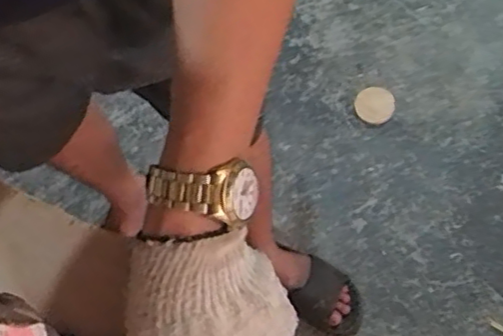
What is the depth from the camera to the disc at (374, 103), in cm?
130.6
